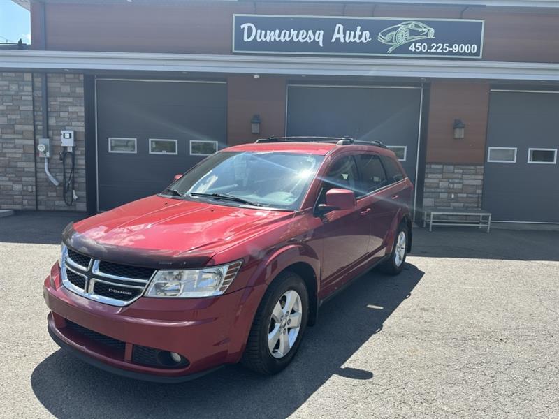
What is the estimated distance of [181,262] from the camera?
8.86 feet

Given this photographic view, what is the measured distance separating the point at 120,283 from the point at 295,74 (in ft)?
23.8

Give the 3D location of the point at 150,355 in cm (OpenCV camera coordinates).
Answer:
(-80, 90, 271)

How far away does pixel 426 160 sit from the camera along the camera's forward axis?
33.4ft

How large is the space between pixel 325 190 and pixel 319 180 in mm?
117

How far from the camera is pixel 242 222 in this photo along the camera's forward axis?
3279 millimetres

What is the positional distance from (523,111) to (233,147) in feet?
27.1

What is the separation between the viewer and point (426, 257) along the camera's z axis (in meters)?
7.22

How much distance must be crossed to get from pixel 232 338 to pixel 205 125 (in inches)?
325

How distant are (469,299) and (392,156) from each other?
217 cm

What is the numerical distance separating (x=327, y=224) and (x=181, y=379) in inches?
72.2

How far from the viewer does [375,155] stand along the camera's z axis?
5.50 m

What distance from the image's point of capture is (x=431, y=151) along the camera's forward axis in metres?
10.1

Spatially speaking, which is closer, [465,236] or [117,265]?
[117,265]

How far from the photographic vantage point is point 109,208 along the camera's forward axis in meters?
10.7

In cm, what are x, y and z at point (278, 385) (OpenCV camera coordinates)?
(-1, 127, 316)

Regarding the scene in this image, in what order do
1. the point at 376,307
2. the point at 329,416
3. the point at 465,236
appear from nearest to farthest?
1. the point at 329,416
2. the point at 376,307
3. the point at 465,236

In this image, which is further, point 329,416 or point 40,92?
point 40,92

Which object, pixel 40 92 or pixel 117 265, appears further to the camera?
pixel 40 92

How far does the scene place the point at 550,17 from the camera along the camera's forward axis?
9.80 m

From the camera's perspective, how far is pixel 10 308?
4.42m

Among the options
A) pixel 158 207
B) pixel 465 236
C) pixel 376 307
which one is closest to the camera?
pixel 158 207

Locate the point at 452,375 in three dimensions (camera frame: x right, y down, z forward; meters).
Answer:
(1.33, 1.28, 3.36)
